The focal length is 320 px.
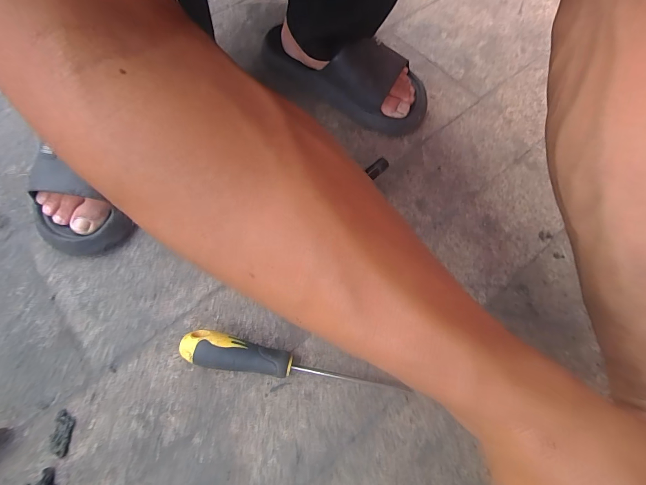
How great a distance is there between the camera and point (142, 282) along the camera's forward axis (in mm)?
357

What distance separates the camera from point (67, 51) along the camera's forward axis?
101 millimetres

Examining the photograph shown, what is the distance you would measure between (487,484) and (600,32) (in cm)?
35.2

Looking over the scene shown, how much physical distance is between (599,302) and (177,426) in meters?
0.348

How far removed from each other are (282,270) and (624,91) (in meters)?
0.188

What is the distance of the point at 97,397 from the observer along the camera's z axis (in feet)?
1.021

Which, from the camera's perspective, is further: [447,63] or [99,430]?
[447,63]

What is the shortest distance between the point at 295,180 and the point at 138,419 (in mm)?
316

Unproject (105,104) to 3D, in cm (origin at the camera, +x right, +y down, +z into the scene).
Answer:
(-6.9, -4.4, 10.2)

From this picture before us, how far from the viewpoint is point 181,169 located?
0.108 m

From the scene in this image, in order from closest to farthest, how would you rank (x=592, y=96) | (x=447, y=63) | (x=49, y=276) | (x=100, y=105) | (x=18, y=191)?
(x=100, y=105), (x=592, y=96), (x=49, y=276), (x=18, y=191), (x=447, y=63)

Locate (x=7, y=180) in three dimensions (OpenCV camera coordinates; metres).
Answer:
(-0.388, -0.077, 0.397)

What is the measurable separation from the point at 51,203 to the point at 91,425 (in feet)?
0.778

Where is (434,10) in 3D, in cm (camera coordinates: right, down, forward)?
(19.0, -39.4, 54.7)

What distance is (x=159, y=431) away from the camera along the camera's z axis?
30.3cm

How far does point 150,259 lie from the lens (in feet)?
1.205

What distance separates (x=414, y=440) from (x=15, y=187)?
21.08 inches

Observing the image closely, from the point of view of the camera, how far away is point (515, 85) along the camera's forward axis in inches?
18.97

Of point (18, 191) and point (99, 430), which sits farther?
point (18, 191)

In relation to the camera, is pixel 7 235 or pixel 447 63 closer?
pixel 7 235

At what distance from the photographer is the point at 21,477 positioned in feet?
0.930

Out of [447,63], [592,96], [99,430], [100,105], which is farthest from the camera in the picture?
[447,63]

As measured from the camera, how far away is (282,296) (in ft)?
0.412
